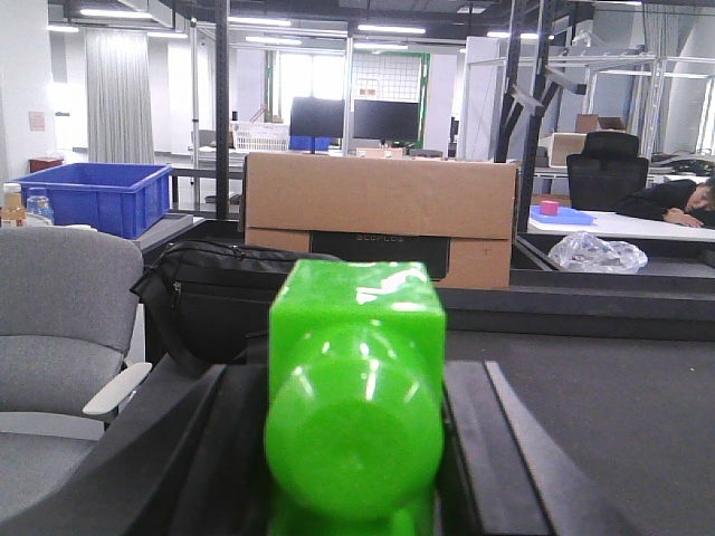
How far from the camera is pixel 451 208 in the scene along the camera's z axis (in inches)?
36.47

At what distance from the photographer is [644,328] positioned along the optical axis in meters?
0.940

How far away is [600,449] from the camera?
24.45 inches

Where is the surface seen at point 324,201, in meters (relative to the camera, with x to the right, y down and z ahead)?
(-0.027, -0.071, 0.925)

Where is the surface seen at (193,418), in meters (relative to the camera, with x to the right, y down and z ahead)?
(-0.023, 0.027, 0.086)

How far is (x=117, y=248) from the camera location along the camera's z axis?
1.191 m

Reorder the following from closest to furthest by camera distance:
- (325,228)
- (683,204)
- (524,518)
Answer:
(524,518), (325,228), (683,204)

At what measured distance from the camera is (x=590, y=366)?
0.832 m

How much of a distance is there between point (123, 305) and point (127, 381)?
21.2cm

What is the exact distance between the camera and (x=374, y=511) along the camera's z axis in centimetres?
7.8

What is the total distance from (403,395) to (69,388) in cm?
125.9

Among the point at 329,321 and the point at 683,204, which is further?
the point at 683,204

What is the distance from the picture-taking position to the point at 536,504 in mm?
68

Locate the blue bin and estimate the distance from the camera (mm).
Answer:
(95, 197), 1477 mm

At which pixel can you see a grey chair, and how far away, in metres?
[57, 303], 1.200 metres

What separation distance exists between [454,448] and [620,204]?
104.50 inches

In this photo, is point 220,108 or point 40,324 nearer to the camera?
point 40,324

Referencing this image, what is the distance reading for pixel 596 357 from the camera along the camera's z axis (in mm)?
866

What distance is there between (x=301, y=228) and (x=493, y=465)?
86.2 cm

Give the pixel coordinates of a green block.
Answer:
[354,436]
